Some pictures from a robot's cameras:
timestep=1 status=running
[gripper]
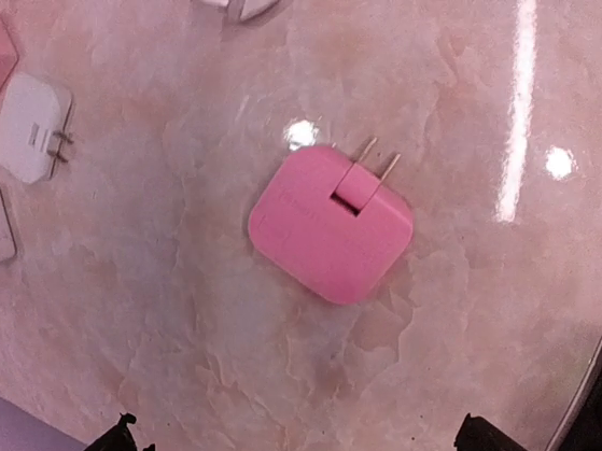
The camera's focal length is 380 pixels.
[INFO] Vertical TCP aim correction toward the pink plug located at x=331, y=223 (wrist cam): up
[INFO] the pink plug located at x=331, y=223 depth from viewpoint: 6.4 in
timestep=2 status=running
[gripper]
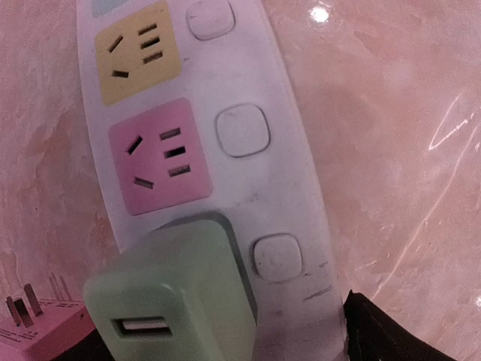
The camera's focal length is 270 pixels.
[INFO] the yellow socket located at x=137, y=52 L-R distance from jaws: 1.5 in to the left
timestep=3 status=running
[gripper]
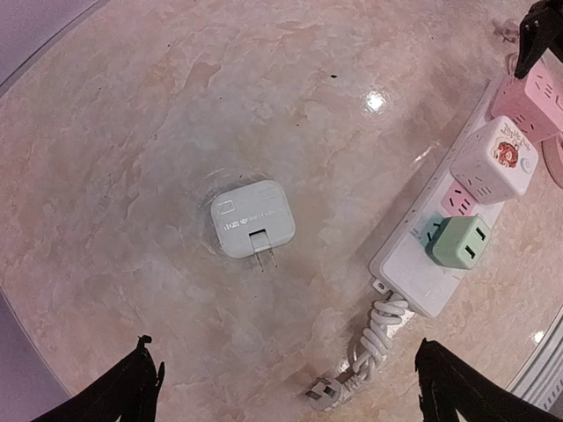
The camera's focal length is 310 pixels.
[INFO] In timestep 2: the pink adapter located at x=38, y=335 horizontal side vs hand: left
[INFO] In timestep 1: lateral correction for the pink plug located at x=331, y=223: right
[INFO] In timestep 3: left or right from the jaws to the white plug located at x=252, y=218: left
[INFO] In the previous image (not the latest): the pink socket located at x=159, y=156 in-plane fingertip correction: 1.1 in to the left, then 2.2 in up
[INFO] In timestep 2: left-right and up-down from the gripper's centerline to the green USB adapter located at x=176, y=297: 0.6 in to the left, then 1.8 in up
